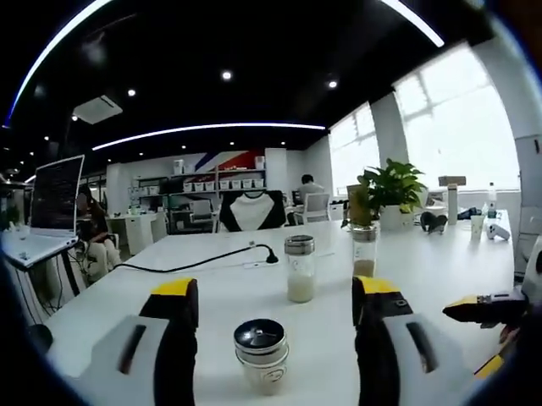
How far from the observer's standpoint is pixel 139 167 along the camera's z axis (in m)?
4.311

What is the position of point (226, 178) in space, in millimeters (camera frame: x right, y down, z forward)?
(-1460, -690, 4990)

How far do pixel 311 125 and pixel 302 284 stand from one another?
401.7cm

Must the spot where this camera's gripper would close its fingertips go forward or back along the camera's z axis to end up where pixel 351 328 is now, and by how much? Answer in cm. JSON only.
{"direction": "forward", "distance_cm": 7.3}

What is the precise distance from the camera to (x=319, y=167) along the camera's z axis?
15.928 feet

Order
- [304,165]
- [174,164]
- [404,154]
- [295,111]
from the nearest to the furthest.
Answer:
[404,154] < [295,111] < [174,164] < [304,165]

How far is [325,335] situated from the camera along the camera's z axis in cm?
19.4

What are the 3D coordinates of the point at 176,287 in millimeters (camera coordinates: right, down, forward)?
(-60, 51, 85)

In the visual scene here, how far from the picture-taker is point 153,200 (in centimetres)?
440.8

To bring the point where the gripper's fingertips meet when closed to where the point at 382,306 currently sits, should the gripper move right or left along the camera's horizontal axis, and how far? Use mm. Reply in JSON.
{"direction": "right", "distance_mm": 49}

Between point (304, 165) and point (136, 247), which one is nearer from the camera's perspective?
point (136, 247)

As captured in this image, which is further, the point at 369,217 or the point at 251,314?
the point at 369,217

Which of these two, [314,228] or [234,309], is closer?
[234,309]

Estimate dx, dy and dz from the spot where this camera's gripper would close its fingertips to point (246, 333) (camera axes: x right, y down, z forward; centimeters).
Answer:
(-2.2, 5.7, -1.0)

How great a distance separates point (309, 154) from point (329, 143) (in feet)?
3.991

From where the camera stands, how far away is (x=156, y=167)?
4510 mm

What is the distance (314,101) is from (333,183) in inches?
78.54

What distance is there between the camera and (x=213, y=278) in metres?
0.409

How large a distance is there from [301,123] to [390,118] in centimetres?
203.5

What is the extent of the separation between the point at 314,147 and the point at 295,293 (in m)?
5.180

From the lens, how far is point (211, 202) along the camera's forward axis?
4794mm

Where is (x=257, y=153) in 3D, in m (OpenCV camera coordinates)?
(-0.603, -1.462, 5.231)

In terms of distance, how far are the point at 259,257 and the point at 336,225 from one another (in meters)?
0.686

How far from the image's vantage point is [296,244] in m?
0.294

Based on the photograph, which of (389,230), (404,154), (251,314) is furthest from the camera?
(404,154)

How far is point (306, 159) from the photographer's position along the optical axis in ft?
18.103

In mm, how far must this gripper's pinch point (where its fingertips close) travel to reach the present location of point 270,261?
411
